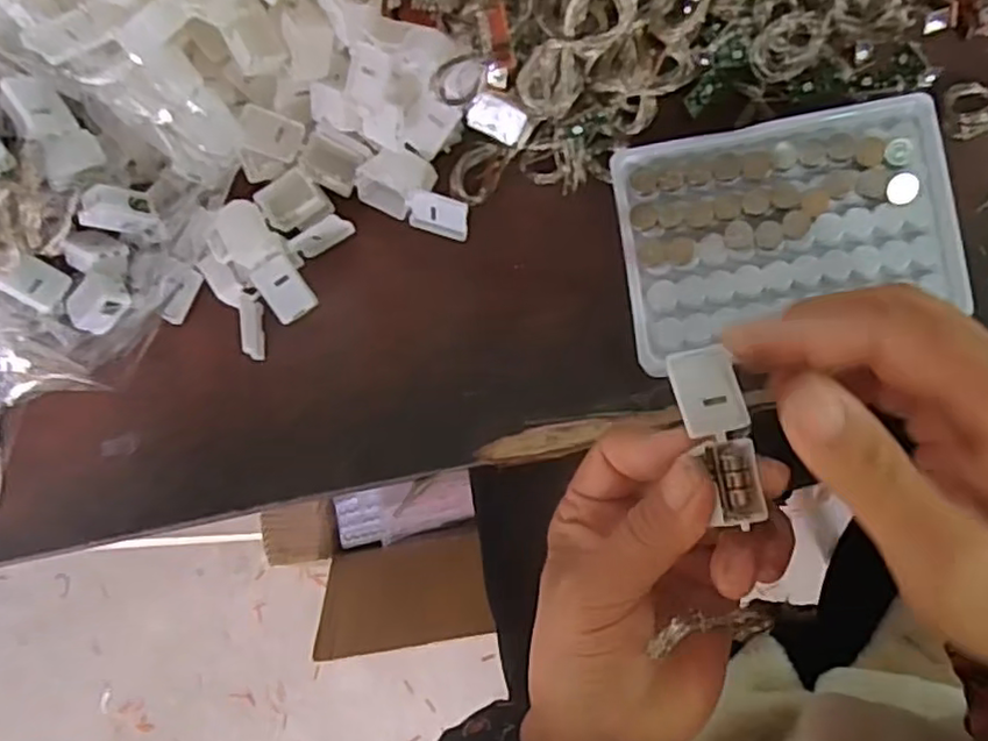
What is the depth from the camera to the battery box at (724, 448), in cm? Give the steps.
Opposite edges: (694, 349), (748, 529)
Real size across the line of sight: about 5.7 cm
Size in the image = sqrt((748 - 694)^2 + (529 - 349)^2) = 188 px
Focal length: about 740 px
Distance from the camera = focal length * real size / size in the image = 740 * 5.7 / 188 = 22.4 cm
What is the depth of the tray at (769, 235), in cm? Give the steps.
Opposite edges: (625, 267), (954, 201)
Real size across the line of sight: about 13.7 cm
Size in the image = sqrt((954 - 625)^2 + (267 - 201)^2) = 336 px
Distance from the camera = focal length * real size / size in the image = 740 * 13.7 / 336 = 30.2 cm
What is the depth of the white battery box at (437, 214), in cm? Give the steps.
Opposite edges: (407, 204), (468, 224)
Real size across the line of sight: about 3.0 cm
Size in the image = sqrt((468 - 407)^2 + (224 - 204)^2) = 64 px
Distance from the camera = focal length * real size / size in the image = 740 * 3.0 / 64 = 34.7 cm
